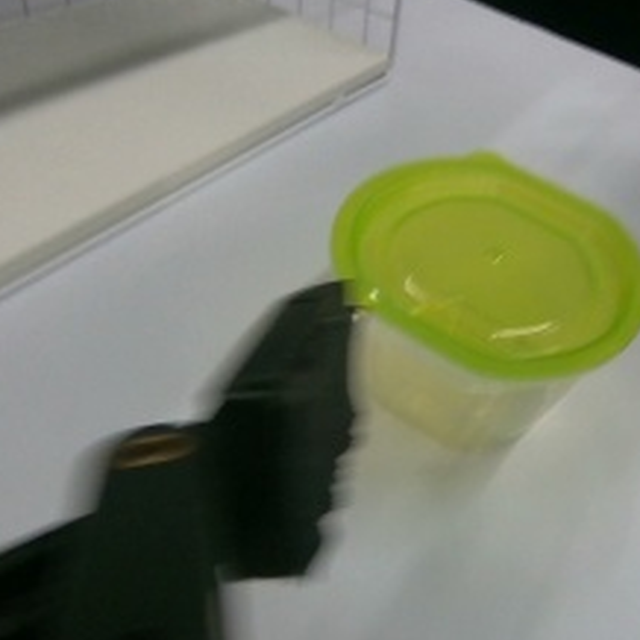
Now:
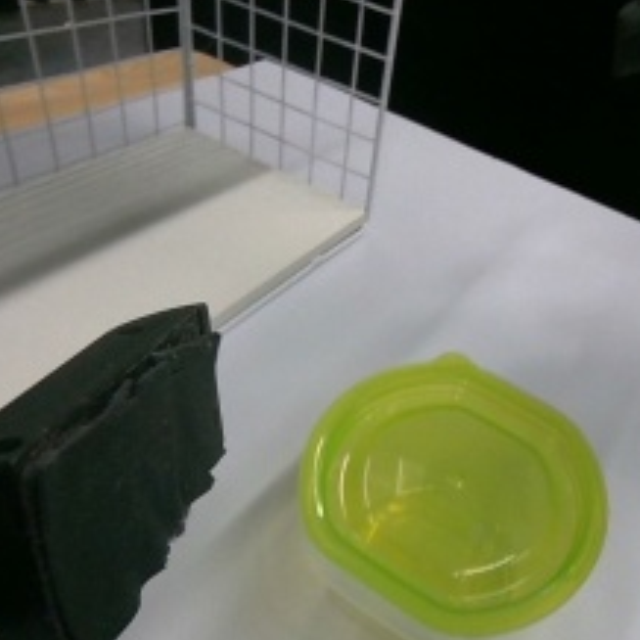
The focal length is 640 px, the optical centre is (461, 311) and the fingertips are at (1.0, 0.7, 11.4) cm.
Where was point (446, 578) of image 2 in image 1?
[487, 338]
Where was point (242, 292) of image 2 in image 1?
[263, 119]
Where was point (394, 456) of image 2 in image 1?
[427, 236]
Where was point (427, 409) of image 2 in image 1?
[459, 199]
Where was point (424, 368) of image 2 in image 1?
[455, 162]
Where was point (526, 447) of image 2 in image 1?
[563, 237]
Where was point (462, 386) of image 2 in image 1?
[495, 181]
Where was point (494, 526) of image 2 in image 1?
[533, 297]
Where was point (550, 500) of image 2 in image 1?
[590, 281]
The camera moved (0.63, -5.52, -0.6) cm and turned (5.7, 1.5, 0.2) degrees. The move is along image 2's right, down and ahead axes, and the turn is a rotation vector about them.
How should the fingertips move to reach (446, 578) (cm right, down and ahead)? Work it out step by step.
Same point in image 1: (487, 338)
Lens distortion: small
Without the rotation = (487, 338) rotated by (-5.7, -1.5, -0.2) degrees = (471, 402)
Parallax in y = 402 - 578 = -176 px
Pixels from centre = 402 - 311 = 91 px
Depth = (focal length * move down - pixels from centre * move ahead) / parallax = (640 * (-5.52) - 91 * (-0.6)) / (-176) = (-3532.8 - (-54.6)) / (-176) = -3478.2 / (-176) = 19.8 cm
Right of the camera = (x - centre x) * depth / focal length = (446 - 461) * 19.8 / 640 = -0.5 cm
Down from the camera = (y - centre y) * depth / focal length = (578 - 311) * 19.8 / 640 = 8.3 cm
From the fingertips = (right, down, depth) - fingertips = (-0.5, 8.3, 19.8) - (1.0, 0.7, 11.4) = (-1.5, 7.6, 8.4) cm
Would the fingertips close on that exact spot? no
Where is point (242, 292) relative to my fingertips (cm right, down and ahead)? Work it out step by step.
Same point in image 1: (263, 119)
Lens distortion: small
Without the rotation = (263, 119) rotated by (-5.7, -1.5, -0.2) degrees = (249, 186)
Parallax in y = 186 - 292 = -106 px
Pixels from centre = 186 - 311 = -125 px
Depth = (focal length * move down - pixels from centre * move ahead) / parallax = (640 * (-5.52) - (-125) * (-0.6)) / (-106) = (-3532.8 - 75) / (-106) = -3607.8 / (-106) = 34.0 cm
Right of the camera = (x - centre x) * depth / focal length = (242 - 461) * 34.0 / 640 = -11.6 cm
Down from the camera = (y - centre y) * depth / focal length = (292 - 311) * 34.0 / 640 = -1.0 cm
From the fingertips = (right, down, depth) - fingertips = (-11.6, -1.0, 34.0) - (1.0, 0.7, 11.4) = (-12.6, -1.7, 22.6) cm
Would the fingertips close on that exact spot? no
